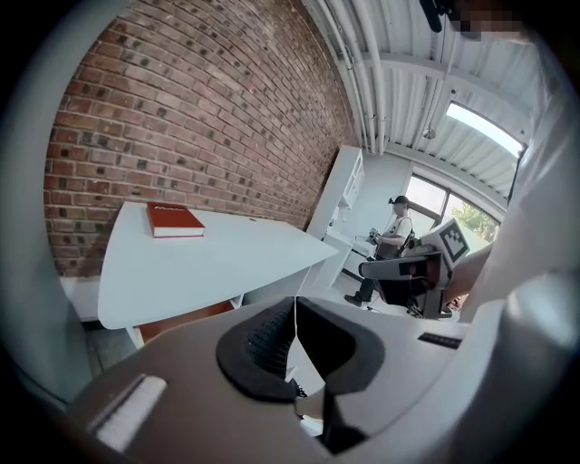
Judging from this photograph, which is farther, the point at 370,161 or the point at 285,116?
the point at 370,161

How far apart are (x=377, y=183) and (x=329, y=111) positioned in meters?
1.908

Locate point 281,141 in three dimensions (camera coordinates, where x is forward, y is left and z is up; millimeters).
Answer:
(955, 100, 660)

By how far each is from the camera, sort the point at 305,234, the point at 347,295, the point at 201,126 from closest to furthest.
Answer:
the point at 201,126 → the point at 305,234 → the point at 347,295

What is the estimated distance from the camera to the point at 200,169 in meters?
0.608

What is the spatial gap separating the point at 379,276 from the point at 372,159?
3236 mm

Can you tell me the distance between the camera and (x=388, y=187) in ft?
8.010

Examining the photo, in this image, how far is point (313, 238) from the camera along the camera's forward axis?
1.150 metres

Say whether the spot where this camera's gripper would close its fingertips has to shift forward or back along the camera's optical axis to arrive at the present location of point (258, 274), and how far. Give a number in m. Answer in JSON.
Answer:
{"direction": "forward", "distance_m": 0.276}

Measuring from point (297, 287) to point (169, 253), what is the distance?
0.777 meters

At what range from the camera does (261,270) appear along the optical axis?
1.346ft

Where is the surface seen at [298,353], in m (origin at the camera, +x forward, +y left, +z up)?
(0.834, -0.032, -0.967)

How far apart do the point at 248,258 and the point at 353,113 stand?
2466 millimetres

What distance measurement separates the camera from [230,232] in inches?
23.44

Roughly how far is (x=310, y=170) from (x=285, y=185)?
40.7 cm

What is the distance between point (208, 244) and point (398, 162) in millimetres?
3445

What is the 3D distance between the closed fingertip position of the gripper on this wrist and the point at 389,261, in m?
0.158

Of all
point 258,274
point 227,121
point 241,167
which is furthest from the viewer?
point 241,167

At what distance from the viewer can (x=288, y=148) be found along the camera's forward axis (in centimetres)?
104.3

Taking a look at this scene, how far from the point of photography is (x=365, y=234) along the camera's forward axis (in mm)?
2605

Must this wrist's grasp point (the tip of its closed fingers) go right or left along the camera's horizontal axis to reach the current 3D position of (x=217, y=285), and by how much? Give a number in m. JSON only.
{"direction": "left", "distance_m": 0.183}

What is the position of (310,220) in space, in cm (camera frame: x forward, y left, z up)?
(199.1, -23.4, 10.3)

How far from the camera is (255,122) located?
0.721m

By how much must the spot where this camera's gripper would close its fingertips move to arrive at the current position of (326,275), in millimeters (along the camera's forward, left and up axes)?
(1641, -422, -578)

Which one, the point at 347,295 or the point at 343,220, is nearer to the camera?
the point at 347,295

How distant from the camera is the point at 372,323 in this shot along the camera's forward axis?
0.191 ft

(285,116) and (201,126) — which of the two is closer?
(201,126)
